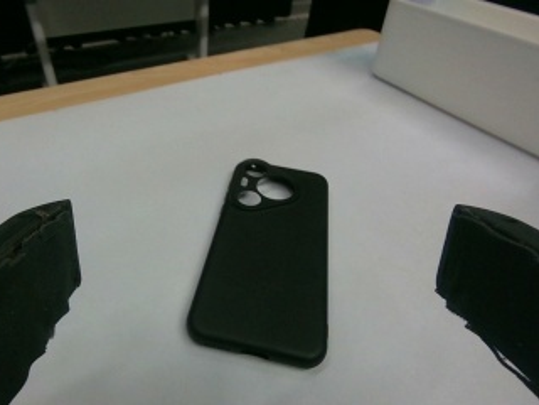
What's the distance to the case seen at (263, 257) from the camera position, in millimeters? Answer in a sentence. The distance between the lens and the case seen at (263, 257) is 236 mm.
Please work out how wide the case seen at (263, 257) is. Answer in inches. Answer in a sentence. The case seen at (263, 257) is approximately 2.9 in in width.
